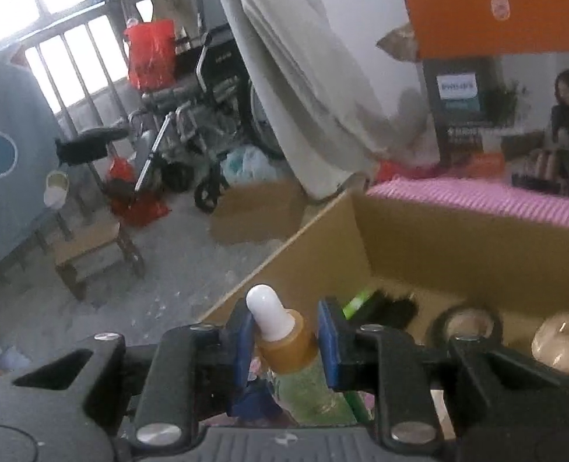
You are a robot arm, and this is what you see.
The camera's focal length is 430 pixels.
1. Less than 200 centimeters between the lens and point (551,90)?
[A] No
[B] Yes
B
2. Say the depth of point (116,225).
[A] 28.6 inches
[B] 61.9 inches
B
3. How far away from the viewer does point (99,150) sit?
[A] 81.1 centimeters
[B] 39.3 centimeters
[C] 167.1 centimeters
C
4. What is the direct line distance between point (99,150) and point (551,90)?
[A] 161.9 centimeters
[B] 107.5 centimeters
A
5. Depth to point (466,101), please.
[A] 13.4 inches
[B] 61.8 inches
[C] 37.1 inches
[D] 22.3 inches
C
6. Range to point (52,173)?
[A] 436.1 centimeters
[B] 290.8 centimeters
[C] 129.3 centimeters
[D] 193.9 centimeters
D
